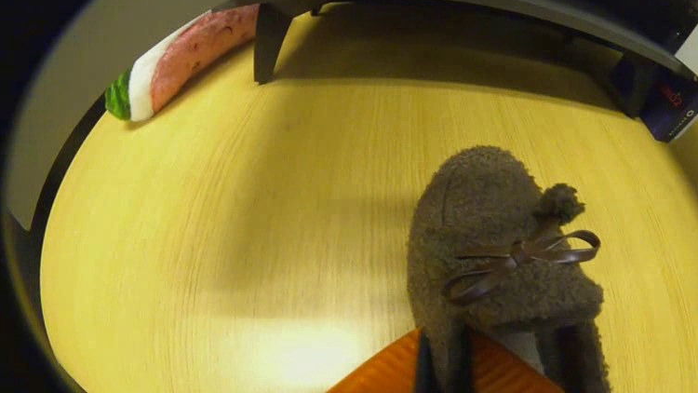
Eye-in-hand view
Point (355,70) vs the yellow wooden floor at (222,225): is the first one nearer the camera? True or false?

False.

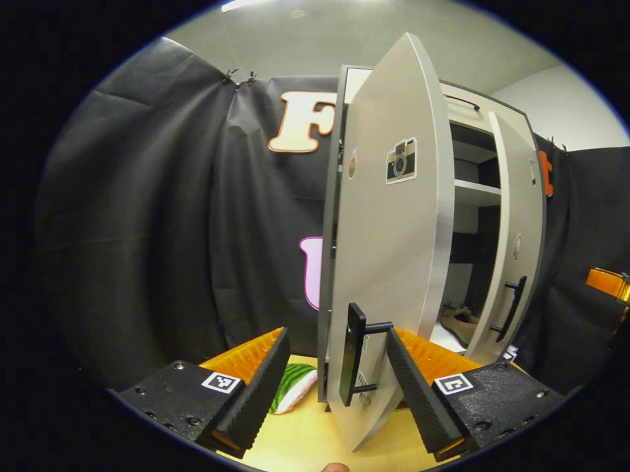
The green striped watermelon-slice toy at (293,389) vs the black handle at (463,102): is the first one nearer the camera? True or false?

False.

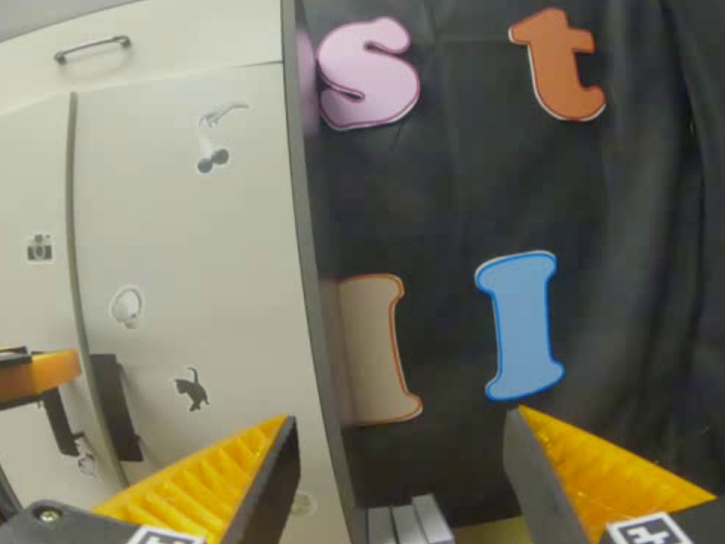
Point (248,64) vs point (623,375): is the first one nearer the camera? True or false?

True.

